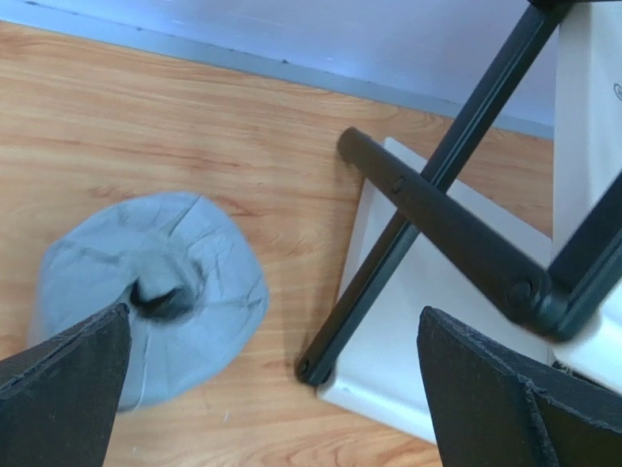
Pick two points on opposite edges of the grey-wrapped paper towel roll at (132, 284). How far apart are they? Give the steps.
Physical size ≈ 9.4 cm
Edge pixels: (86, 220), (202, 381)
Size in pixels = √((202 − 86)² + (381 − 220)²) = 198 px
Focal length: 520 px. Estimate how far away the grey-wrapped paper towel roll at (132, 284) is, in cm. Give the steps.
Distance = focal length × physical size ÷ size in pixels = 520 × 9.4 ÷ 198 = 24.7 cm
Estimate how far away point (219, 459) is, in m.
0.348
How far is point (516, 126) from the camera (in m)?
0.644
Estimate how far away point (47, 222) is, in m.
0.344
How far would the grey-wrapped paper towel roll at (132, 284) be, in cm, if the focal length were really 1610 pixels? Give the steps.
Distance = focal length × physical size ÷ size in pixels = 1610 × 9.4 ÷ 198 = 76.4 cm
